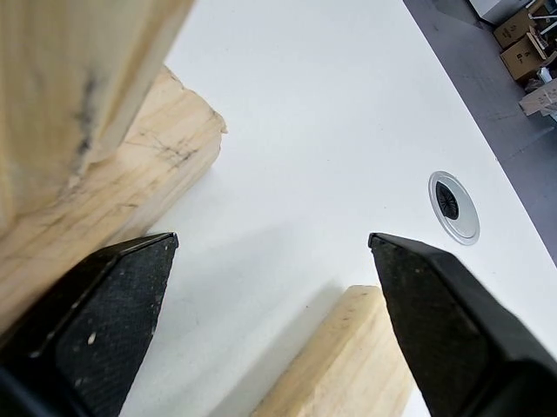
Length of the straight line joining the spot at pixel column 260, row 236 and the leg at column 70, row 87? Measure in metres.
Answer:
about 0.081m
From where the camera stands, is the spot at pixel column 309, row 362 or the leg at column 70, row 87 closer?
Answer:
the leg at column 70, row 87
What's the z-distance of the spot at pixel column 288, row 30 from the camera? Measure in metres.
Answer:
about 0.172m
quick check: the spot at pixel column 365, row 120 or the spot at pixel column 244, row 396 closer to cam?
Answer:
the spot at pixel column 244, row 396
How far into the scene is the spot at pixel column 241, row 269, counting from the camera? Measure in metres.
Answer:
about 0.107m
